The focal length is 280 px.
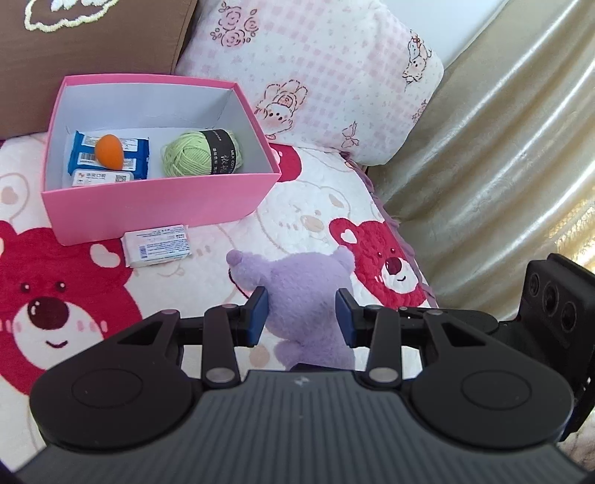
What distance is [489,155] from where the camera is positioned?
27.05 inches

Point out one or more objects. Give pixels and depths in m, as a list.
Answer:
- pink box (148, 201): 0.269 m
- purple plush toy (303, 297): 0.150 m
- bed (304, 223): 0.485 m

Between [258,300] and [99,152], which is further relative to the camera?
[99,152]

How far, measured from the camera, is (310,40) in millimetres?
415

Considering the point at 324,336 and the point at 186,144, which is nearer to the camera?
the point at 324,336

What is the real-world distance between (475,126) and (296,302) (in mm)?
878

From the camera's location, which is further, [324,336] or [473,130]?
[473,130]

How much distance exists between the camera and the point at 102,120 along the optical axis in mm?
331

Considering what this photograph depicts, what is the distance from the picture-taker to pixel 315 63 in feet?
1.508

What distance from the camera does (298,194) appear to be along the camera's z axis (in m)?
0.515

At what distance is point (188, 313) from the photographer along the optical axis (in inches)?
11.86

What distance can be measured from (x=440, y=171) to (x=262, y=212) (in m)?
0.681

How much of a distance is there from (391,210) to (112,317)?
93.7cm

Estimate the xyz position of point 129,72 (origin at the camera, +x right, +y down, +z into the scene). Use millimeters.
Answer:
(-249, -229, 299)

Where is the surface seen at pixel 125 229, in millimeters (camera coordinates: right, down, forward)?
(-212, 0, 290)

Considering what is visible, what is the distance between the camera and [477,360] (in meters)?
0.058

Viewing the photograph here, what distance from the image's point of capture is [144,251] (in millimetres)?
296

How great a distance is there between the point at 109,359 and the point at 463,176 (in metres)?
0.936
